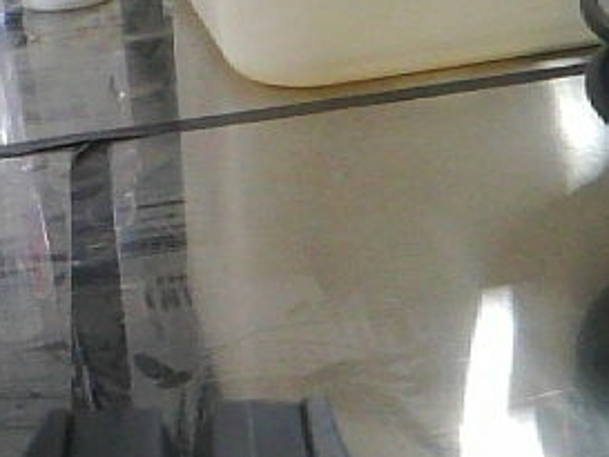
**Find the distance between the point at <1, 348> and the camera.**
313 mm.

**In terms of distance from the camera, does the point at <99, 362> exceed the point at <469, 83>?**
No.

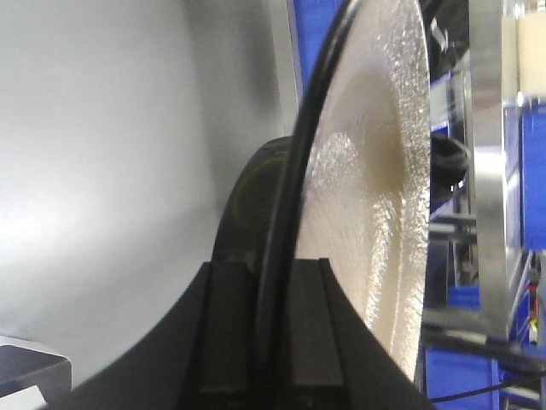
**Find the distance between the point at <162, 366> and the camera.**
69 mm.

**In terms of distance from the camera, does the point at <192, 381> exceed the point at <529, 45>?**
No.

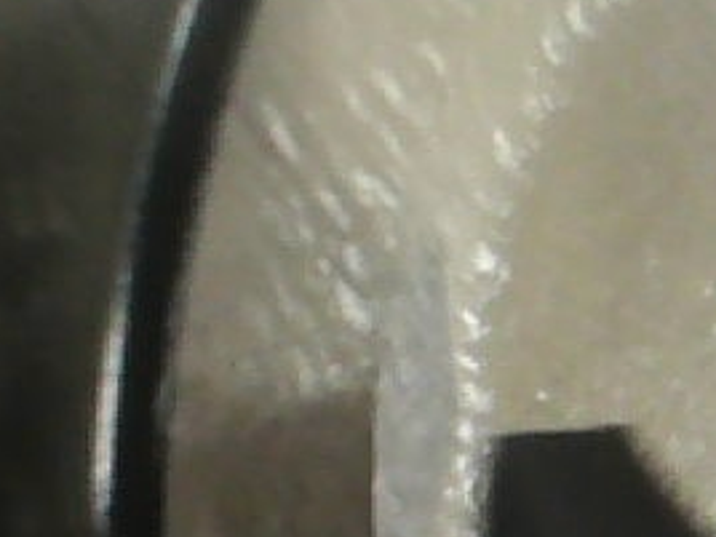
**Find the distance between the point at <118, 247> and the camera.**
148 mm.

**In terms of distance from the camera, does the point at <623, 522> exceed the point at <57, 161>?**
No.

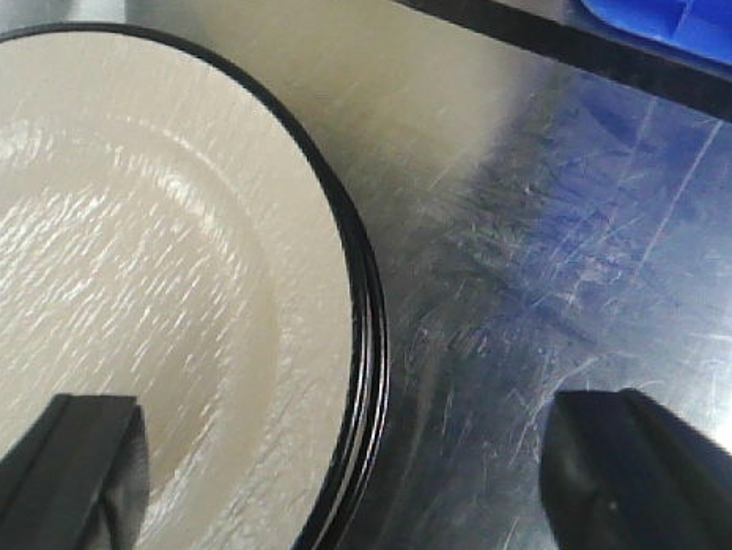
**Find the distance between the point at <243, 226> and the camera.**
256 mm.

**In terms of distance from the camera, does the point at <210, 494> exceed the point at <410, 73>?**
No.

